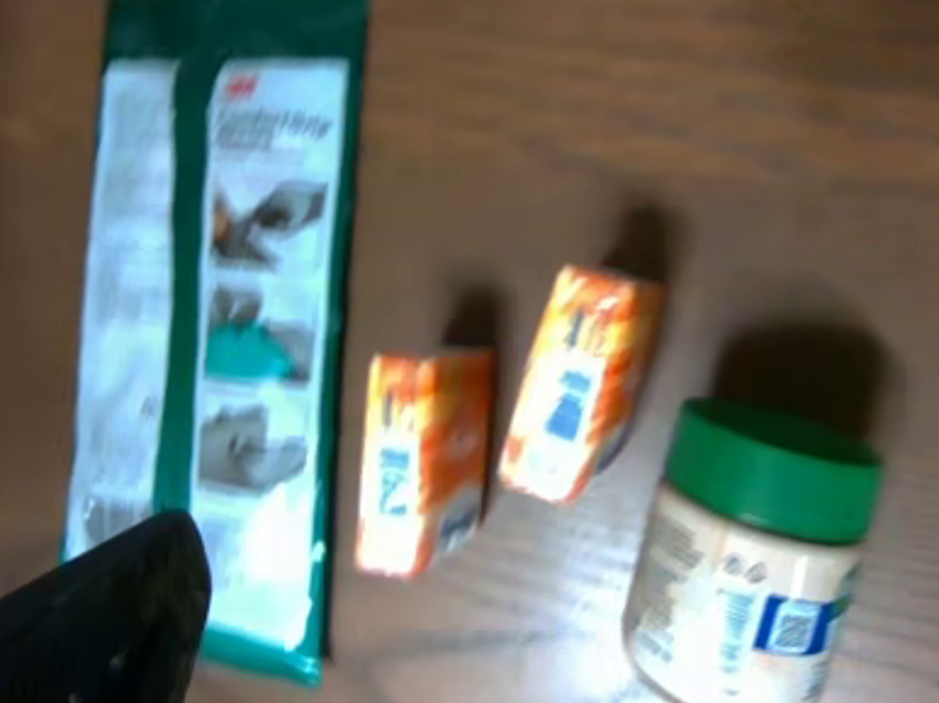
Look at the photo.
If this photo were mirrored horizontally, would the packet at (220,225) appear to the right or left of the green ribbed lid?
=> Right.
Which arrow key, left or right, moves a cursor on this image from the green ribbed lid toward the packet at (220,225)?
=> Left.
Suppose the image is rotated 180 degrees. Which of the packet at (220,225) or the green ribbed lid would end up nearer the bottom edge?
=> The packet.
Would the green ribbed lid lead if the packet at (220,225) and the green ribbed lid got reeled in toward the camera together?
=> Yes.
In a depth map coloured red for near and blue for far, would the packet at (220,225) be bluer than the green ribbed lid?
=> Yes.
